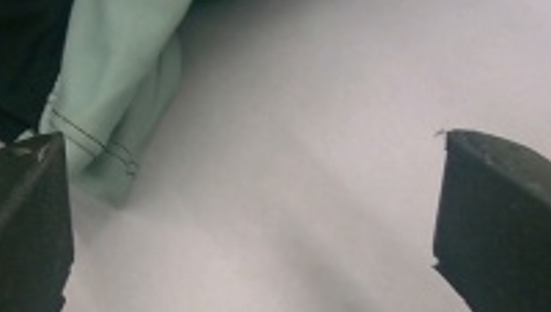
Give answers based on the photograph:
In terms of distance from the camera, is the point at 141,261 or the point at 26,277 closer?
the point at 26,277

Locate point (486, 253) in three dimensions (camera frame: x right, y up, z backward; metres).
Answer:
(0.031, -0.015, -0.093)

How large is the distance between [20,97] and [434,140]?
133 mm

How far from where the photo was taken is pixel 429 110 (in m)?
0.180

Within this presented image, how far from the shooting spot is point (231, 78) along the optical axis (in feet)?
0.644

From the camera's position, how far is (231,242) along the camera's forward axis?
168mm

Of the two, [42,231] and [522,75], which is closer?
[42,231]

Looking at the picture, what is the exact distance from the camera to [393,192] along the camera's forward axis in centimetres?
16.9

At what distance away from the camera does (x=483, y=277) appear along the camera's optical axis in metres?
0.093

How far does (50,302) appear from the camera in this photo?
8.8cm

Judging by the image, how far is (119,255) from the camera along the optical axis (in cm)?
17.1

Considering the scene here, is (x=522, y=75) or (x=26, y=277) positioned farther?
(x=522, y=75)

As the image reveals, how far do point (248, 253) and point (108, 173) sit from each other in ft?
0.159

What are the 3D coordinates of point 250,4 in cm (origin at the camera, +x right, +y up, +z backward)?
(-0.9, 5.3, -21.1)

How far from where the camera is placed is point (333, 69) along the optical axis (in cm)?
19.2

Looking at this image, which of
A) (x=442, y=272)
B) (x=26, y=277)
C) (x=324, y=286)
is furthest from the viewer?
(x=324, y=286)

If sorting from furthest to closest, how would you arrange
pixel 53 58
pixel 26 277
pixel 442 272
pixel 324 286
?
1. pixel 53 58
2. pixel 324 286
3. pixel 442 272
4. pixel 26 277

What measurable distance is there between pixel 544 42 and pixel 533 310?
0.408 ft

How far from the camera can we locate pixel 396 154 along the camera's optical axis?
0.573 feet

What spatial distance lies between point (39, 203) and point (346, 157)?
10.7cm

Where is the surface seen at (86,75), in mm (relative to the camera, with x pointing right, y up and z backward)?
(-52, 22, -162)

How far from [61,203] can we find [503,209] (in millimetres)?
68

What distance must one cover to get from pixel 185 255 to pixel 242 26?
0.274ft
